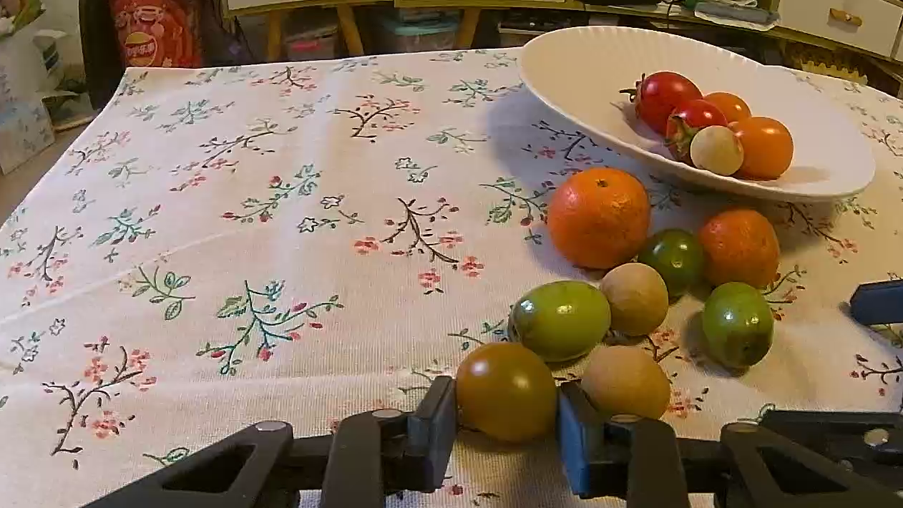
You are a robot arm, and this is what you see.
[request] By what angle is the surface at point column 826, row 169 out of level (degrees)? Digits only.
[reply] 28
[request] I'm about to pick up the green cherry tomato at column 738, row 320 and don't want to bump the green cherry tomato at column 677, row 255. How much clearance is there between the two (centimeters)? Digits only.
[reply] 1.3
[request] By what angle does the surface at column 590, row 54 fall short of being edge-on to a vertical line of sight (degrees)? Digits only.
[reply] 60
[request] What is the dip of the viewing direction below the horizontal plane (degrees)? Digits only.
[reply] 42
